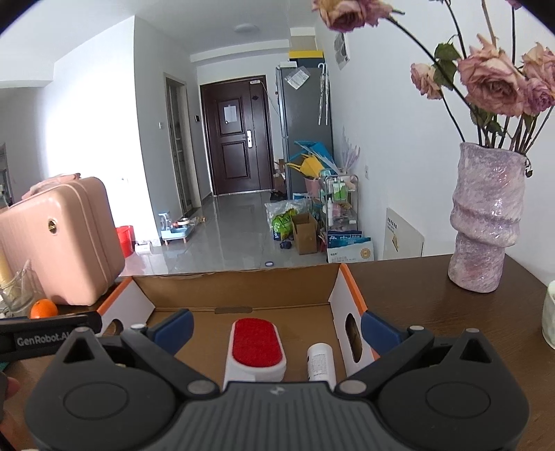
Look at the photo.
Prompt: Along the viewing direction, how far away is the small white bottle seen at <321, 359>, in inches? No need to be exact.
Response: 10 in

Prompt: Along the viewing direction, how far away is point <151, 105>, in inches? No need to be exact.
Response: 93 in

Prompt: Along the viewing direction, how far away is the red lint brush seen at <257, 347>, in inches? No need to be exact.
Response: 9 in

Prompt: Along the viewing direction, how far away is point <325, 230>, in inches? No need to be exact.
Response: 80 in

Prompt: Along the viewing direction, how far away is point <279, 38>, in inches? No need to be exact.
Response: 123 in

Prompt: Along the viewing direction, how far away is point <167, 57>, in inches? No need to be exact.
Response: 101 in

